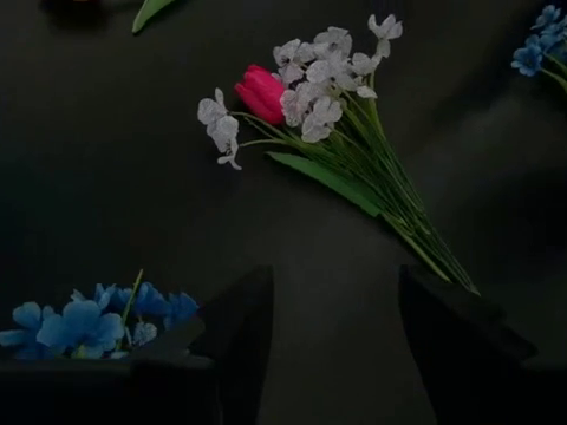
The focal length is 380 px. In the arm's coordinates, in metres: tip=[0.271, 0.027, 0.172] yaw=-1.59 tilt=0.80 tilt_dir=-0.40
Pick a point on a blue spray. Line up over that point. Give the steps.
Blue spray: pixel (88, 325)
Spot straight below the gripper: (228, 330)
Error right in the image ≈ -0.080 m
Error up in the image ≈ -0.004 m
Image right, in the arm's axes = (cos(yaw), sin(yaw)) = (cos(-1.59), sin(-1.59)) = (-0.019, -1.000)
Image up, in the arm's axes = (-sin(yaw), cos(yaw)) = (1.000, -0.019)
Move = error right × image right + error up × image up = -0.080 × (-0.019, -1.000) + (-0.004) × (1.000, -0.019) = (-0.002, 0.080) m
Target = tip + move = (0.271, 0.027) + (-0.002, 0.080) = (0.269, 0.107) m
Distance to move = √((-0.002)² + 0.080²) = 0.080 m
Lined up before the move (within 0.02 m)? 0.080 ≥ 0.02, so no
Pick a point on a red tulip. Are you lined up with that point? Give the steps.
Red tulip: pixel (261, 93)
Spot straight below the gripper: (228, 330)
Error right in the image ≈ 0.007 m
Error up in the image ≈ 0.172 m
Image right, in the arm's axes = (cos(yaw), sin(yaw)) = (cos(-1.59), sin(-1.59)) = (-0.019, -1.000)
Image up, in the arm's axes = (-sin(yaw), cos(yaw)) = (1.000, -0.019)
Move = error right × image right + error up × image up = 0.007 × (-0.019, -1.000) + 0.172 × (1.000, -0.019) = (0.172, -0.010) m
Target = tip + move = (0.271, 0.027) + (0.172, -0.010) = (0.443, 0.017) m
Distance to move = √(0.172² + (-0.010)²) = 0.172 m
Lined up (within 0.02 m)? 0.172 ≥ 0.02, so no
